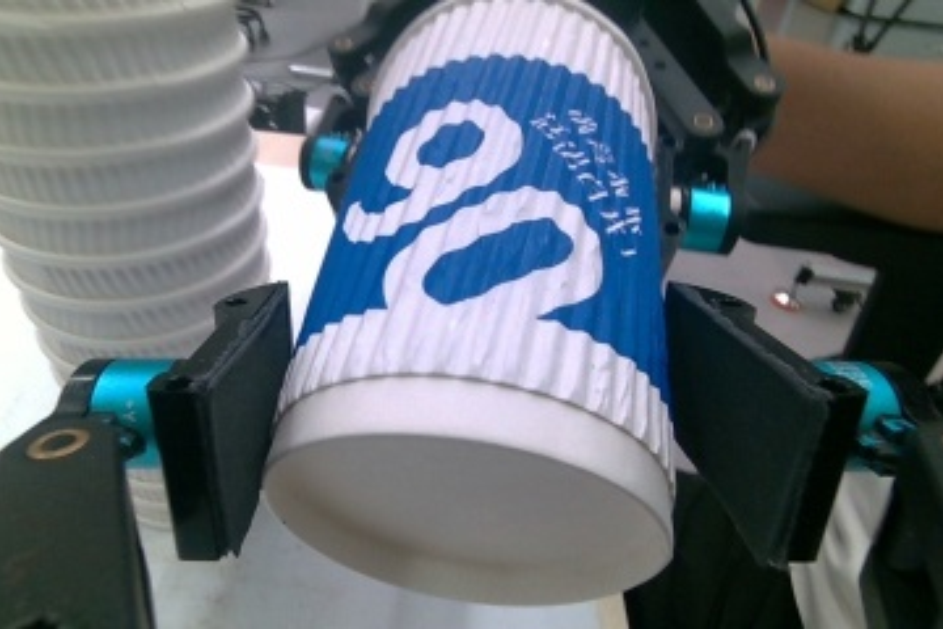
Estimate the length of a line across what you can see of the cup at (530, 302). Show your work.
Real span ≈ 5.6 cm
Edge pixels: (313, 302), (661, 302)
Span in the image = 661 − 313 = 348 px
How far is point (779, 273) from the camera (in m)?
1.839
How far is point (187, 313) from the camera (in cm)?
17.1
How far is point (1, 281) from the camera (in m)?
0.349
